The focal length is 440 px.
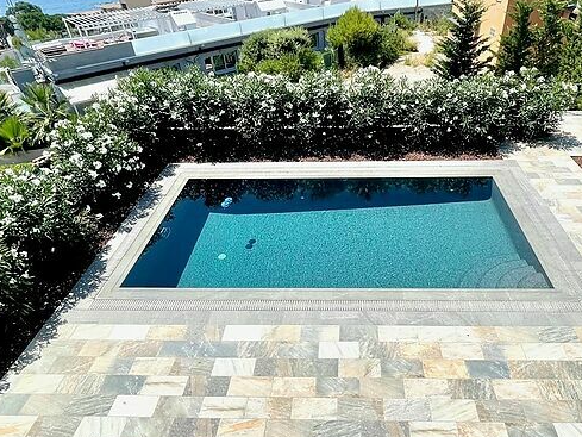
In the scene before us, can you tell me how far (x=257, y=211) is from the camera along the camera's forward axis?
9.02 m

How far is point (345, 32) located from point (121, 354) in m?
20.0

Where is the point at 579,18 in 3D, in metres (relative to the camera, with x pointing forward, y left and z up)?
(12.56, -8.85, 6.13)

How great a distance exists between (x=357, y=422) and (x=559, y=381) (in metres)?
2.31

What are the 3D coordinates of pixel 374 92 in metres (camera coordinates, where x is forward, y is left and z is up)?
(9.97, -1.97, 2.90)

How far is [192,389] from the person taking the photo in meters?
4.97

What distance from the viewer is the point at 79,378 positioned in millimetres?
5304

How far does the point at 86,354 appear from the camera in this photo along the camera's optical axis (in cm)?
563

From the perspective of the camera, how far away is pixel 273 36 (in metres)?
21.2

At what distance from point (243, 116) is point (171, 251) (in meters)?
4.12

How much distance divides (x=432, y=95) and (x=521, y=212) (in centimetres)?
372

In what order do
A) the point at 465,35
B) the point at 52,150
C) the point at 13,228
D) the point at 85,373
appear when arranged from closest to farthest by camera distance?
1. the point at 85,373
2. the point at 13,228
3. the point at 52,150
4. the point at 465,35

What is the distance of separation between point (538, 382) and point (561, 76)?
1199 centimetres

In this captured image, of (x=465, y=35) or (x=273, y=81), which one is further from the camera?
(x=465, y=35)

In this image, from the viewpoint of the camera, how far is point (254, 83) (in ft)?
34.1

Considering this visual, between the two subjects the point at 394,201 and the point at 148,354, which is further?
the point at 394,201

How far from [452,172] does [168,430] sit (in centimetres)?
733

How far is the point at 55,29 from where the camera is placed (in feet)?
227

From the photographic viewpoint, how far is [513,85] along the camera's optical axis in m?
9.84

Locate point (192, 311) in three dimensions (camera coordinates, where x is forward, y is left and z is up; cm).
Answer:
(613, 130, -127)

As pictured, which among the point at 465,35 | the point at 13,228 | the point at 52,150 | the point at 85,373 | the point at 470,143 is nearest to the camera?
the point at 85,373

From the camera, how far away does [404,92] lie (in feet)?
33.0

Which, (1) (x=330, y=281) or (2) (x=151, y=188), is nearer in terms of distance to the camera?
(1) (x=330, y=281)
